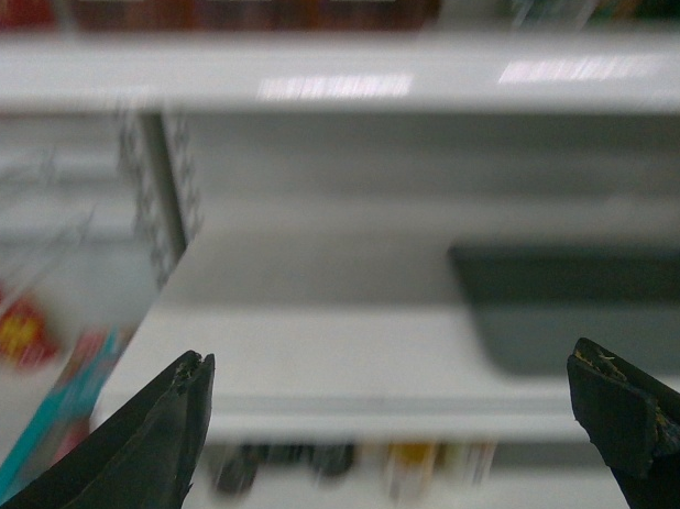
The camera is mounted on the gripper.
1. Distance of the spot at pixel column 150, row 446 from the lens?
I'd estimate 0.076 m.
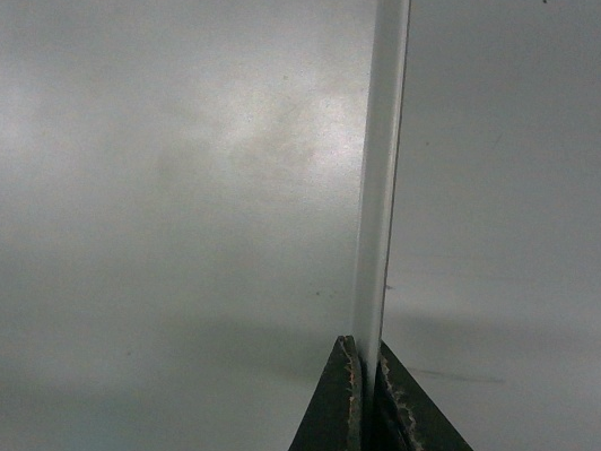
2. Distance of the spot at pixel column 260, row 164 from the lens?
I'd estimate 0.123 m.
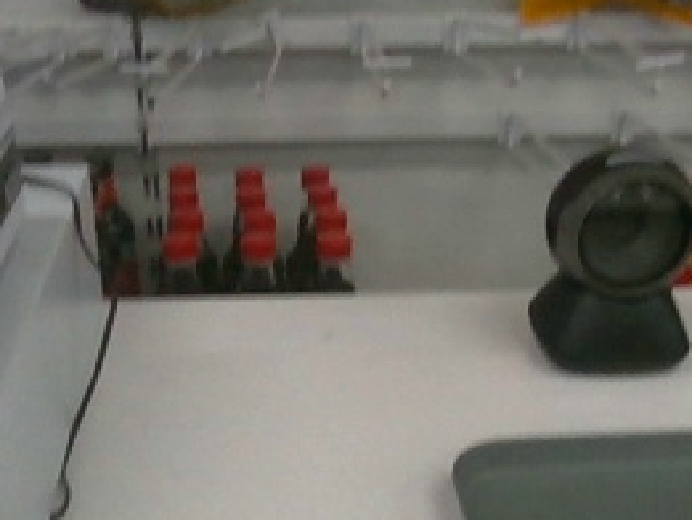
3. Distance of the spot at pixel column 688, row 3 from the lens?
I'd estimate 1.113 m.
